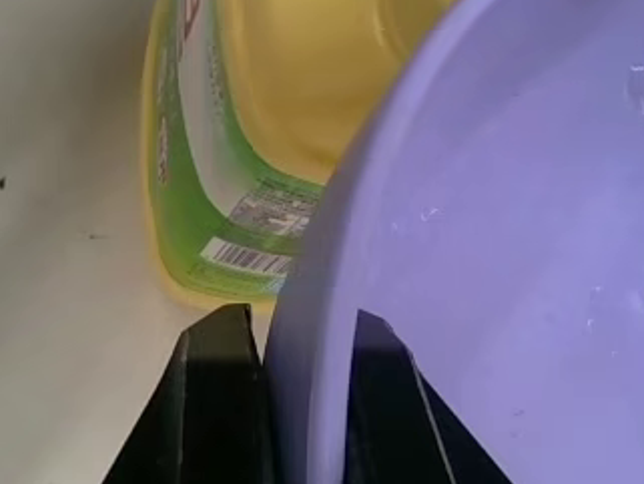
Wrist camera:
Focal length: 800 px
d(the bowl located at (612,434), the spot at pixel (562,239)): 3.6 cm
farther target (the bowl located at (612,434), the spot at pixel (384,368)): The bowl located at (612,434)
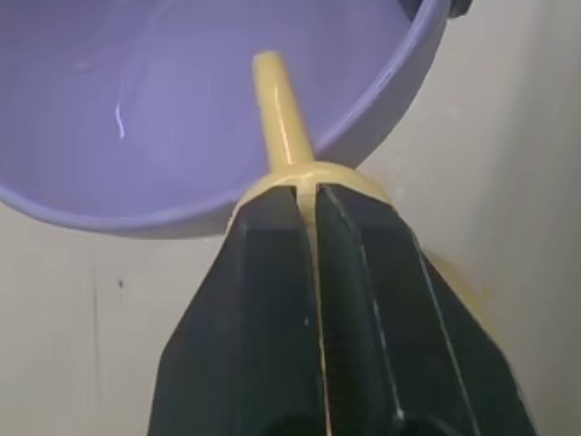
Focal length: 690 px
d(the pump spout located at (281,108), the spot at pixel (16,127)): 8.4 cm
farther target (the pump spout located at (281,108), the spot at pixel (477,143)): The spot at pixel (477,143)
